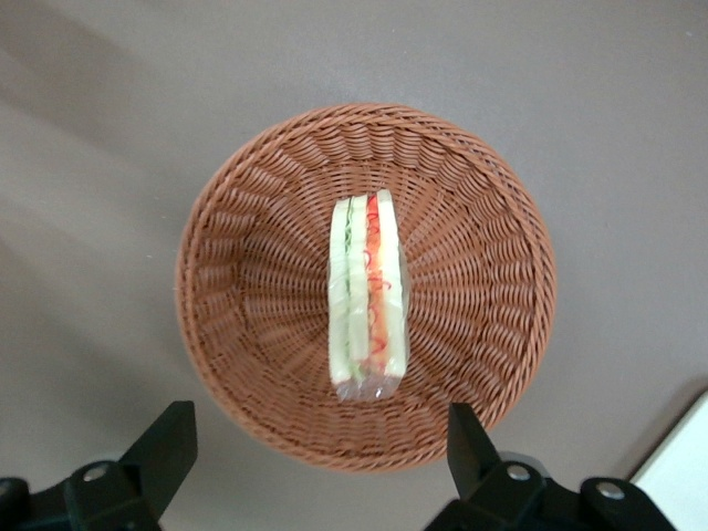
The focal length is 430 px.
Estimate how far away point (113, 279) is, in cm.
39.0
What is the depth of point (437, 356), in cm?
37.8
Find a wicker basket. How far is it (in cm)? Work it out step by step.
Position in the image: (238, 210)
Edges: (176, 287), (555, 287)
Span in the image = 555 − 176 = 379 px
Real span ≈ 28.9 cm
Distance = focal length × real span ÷ span in the image = 430 × 28.9 ÷ 379 = 32.8 cm
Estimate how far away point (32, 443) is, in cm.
42.3
